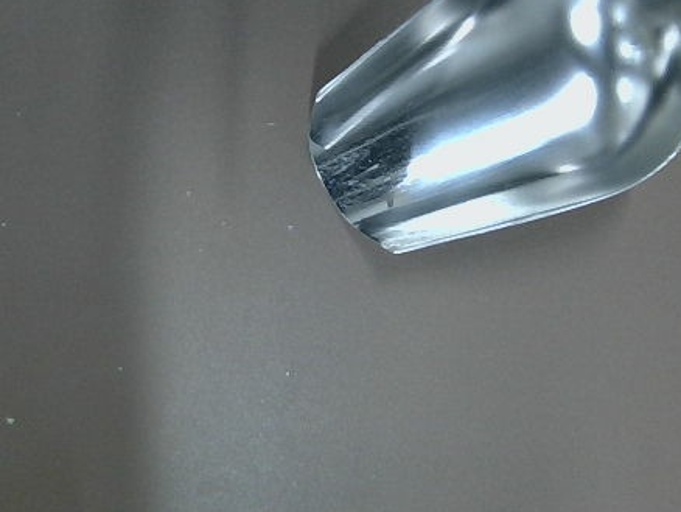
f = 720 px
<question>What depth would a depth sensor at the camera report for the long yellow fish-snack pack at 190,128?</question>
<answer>No long yellow fish-snack pack visible</answer>
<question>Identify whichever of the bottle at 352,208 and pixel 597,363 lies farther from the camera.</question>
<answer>Bottle not visible</answer>
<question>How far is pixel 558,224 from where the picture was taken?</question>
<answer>0.310 m</answer>
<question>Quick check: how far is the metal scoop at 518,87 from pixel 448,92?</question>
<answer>0.027 m</answer>
